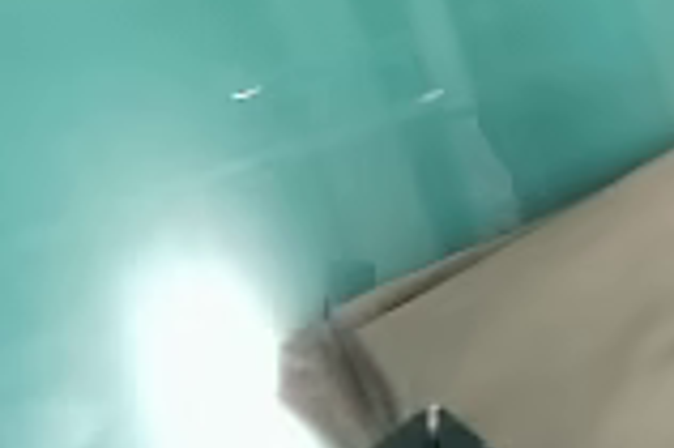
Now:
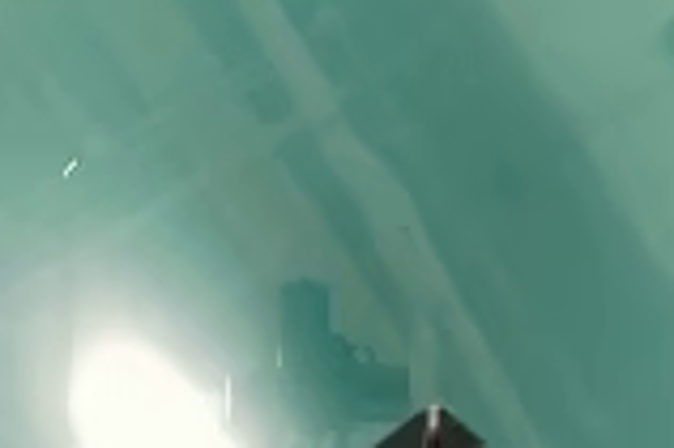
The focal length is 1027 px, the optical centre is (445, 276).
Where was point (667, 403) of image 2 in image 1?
out of view
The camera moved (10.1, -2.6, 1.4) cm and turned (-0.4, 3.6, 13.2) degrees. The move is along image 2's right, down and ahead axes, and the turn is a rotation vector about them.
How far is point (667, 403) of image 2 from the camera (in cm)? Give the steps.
Same point in image 1: out of view, so can't triangulate
Depth by eye ≈ 44.0 cm
